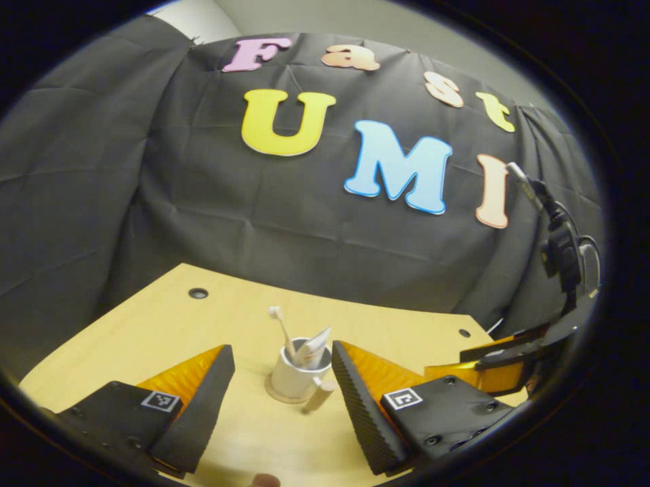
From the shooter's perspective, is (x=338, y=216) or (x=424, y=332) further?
(x=338, y=216)

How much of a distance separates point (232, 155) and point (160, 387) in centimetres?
88.1

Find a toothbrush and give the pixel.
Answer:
(279,326)

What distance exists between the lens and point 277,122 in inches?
28.92

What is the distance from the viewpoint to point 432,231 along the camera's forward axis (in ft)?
2.78

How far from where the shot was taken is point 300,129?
74.5cm

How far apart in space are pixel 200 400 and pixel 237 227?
808 millimetres

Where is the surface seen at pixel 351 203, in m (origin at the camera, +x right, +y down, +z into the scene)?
(0.105, -0.173, 0.810)

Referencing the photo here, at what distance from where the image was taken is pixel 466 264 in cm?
83.0

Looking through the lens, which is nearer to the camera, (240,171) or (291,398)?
(291,398)

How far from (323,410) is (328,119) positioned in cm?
100.5

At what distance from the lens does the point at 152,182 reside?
72.2 centimetres

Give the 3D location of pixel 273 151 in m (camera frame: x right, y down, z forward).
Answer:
(-0.188, -0.410, 0.761)

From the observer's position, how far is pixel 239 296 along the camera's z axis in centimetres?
60.3

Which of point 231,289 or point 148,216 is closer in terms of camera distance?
point 231,289

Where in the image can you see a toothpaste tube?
[317,345]

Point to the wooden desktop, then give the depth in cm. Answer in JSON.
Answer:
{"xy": [174, 331], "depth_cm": 36.5}

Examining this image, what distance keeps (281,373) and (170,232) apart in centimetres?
84.6

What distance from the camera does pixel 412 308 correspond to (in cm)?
91.4

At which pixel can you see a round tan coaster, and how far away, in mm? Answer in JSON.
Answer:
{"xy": [273, 394], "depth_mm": 294}

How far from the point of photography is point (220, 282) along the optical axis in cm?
65.0
